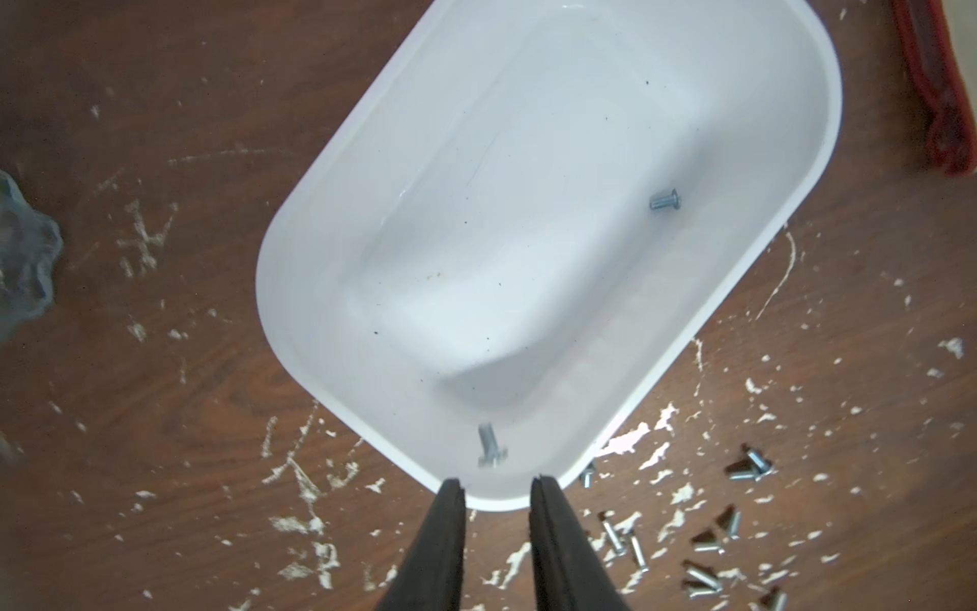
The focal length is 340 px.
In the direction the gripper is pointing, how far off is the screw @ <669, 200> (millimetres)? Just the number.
141

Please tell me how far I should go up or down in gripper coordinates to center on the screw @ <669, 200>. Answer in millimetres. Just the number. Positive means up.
47

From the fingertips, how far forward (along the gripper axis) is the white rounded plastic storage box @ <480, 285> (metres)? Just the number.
0.122

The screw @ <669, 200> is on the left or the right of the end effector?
right

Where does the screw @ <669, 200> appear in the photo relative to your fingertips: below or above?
above

